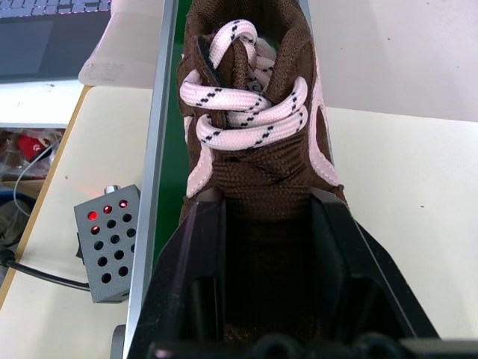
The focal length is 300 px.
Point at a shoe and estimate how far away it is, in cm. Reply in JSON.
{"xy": [251, 101], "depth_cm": 8.3}
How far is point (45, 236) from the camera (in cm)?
20.2
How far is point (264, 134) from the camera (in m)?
0.083
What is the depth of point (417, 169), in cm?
21.4
